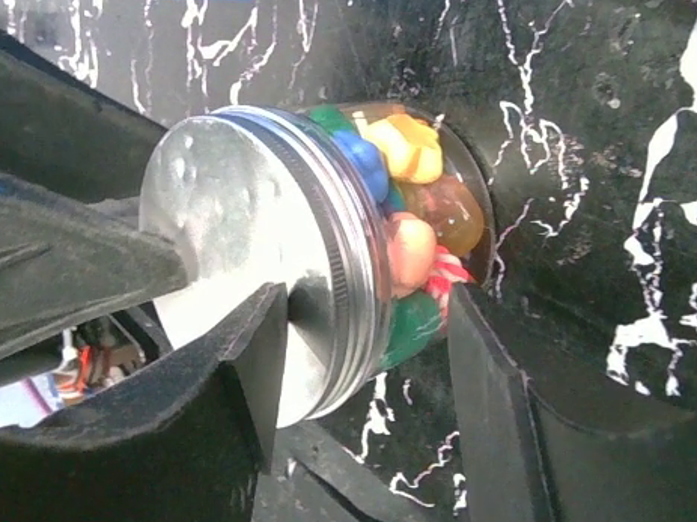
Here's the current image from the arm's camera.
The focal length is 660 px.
Which side of the fingers is the metal lid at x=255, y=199 on, and how far over?
1) right 1.0 inches
2) left 1.0 inches
2
Estimate how far from the lens the jar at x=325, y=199 is.
1) 11.1 inches
2) 5.6 inches
2
How much more forward travel do the fingers need to be level with the metal lid?
0.7 inches
How far left or right of the fingertips is the jar?
left 0.4 inches
